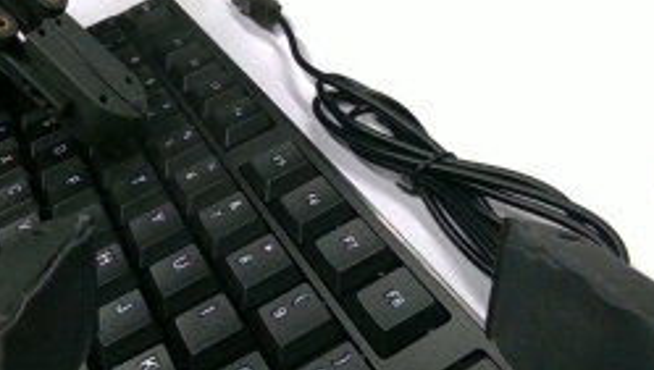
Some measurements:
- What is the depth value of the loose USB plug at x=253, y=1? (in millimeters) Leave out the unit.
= 265
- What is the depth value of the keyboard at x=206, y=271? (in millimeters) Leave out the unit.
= 147
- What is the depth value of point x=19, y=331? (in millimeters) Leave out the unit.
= 60
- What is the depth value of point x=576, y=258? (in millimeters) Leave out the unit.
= 82
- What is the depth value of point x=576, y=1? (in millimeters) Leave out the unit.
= 256
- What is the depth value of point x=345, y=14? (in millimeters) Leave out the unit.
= 268
